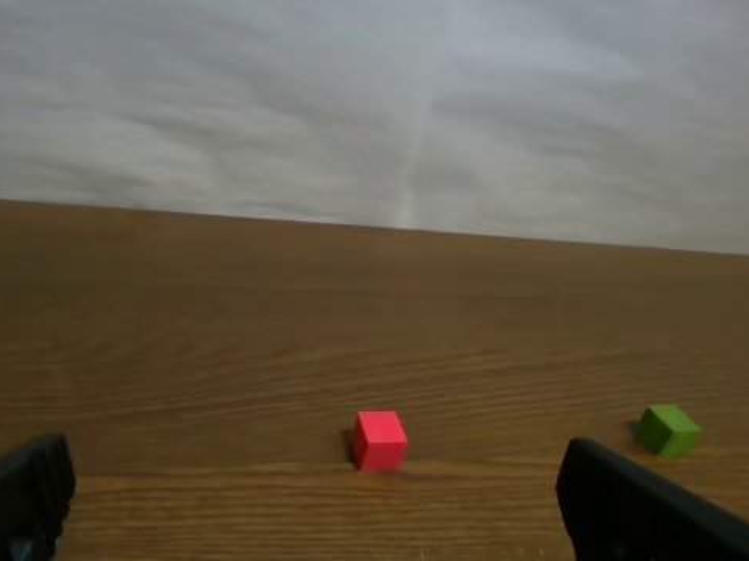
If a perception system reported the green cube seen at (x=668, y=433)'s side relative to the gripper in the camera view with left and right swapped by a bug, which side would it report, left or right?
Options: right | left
left
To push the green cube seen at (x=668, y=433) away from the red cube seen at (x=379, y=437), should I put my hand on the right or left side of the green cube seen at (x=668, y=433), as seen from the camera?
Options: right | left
left
